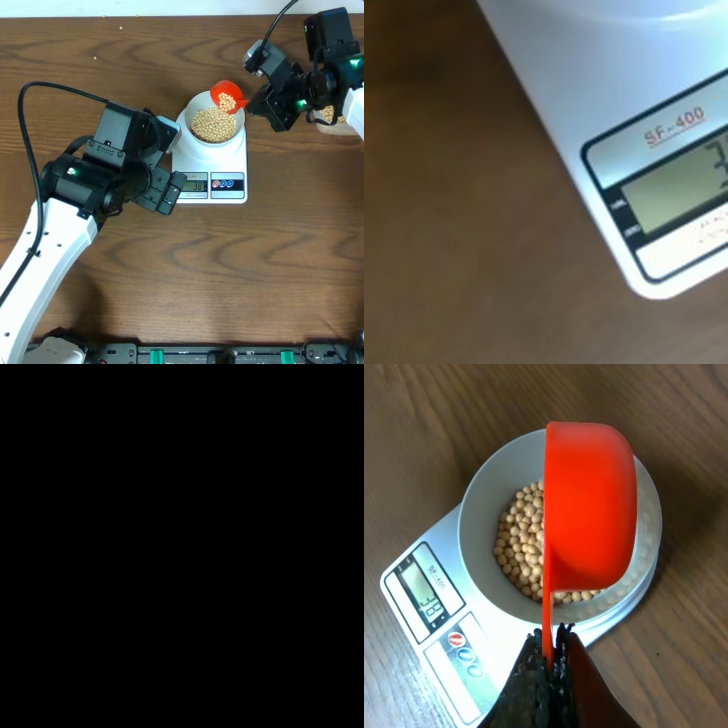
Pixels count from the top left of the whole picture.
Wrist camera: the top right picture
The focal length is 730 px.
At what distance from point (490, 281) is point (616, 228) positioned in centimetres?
5.3

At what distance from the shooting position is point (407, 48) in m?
0.284

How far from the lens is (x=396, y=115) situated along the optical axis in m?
0.282

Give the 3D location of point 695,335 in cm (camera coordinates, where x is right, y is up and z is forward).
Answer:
(5.6, -5.7, 26.5)

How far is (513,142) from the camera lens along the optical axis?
278 millimetres

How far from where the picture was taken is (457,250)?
275mm

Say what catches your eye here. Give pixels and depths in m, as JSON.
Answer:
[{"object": "scale", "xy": [585, 12], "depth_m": 0.240}]

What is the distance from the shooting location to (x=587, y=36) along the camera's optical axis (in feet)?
0.832

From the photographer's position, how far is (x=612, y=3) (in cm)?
24.0

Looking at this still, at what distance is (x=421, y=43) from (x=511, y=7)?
4.6 cm

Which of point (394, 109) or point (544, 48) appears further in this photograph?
point (394, 109)

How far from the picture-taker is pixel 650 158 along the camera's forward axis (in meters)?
0.253

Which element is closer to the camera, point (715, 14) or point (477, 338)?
point (715, 14)

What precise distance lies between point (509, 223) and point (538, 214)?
11 mm

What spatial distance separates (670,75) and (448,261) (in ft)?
0.346

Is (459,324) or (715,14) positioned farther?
(459,324)

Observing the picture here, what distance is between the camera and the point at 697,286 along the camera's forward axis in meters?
0.266

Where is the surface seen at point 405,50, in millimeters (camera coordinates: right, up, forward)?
(-51, 48, 284)
